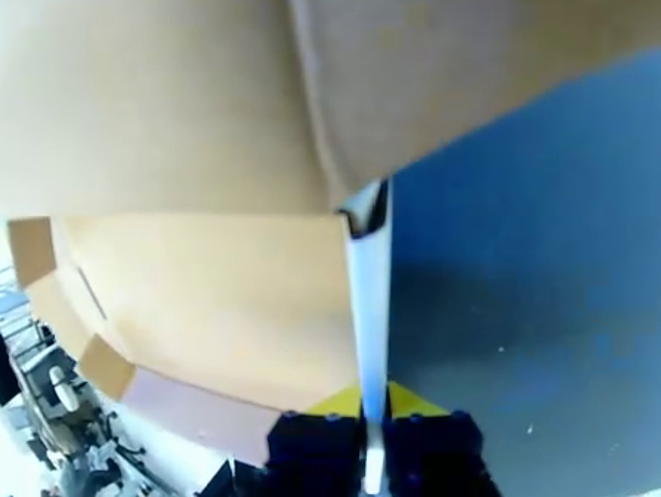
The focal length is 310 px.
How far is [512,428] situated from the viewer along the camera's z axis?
134 mm

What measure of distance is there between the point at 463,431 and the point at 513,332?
85 mm

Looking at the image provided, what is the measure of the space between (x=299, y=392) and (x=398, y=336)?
0.057 metres

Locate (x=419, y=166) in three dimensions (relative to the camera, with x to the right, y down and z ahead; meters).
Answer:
(0.038, -0.037, 0.130)

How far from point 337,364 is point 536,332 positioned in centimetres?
9.7

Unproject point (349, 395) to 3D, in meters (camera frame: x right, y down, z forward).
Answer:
(0.005, 0.046, 0.089)

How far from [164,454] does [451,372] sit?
2547 mm

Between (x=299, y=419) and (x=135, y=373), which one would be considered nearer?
(x=299, y=419)

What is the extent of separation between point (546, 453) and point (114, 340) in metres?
0.304

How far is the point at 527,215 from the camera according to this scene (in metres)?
0.117

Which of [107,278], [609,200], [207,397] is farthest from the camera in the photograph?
[207,397]

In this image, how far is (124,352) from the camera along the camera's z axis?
180mm

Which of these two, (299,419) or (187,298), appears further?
(187,298)

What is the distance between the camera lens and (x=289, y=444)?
2.57 inches

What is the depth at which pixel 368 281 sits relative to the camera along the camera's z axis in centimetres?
6.2

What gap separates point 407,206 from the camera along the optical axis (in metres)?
0.135

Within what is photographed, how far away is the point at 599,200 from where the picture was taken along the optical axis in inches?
4.04

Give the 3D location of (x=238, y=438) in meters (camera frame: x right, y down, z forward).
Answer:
(-0.056, 0.106, 0.147)

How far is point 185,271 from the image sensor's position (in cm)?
12.0

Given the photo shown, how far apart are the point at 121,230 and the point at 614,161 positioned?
23.4 cm

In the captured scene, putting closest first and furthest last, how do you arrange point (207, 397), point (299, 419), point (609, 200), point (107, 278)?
point (299, 419) → point (609, 200) → point (107, 278) → point (207, 397)

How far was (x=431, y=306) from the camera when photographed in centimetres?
13.8

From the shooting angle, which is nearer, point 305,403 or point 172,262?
point 172,262
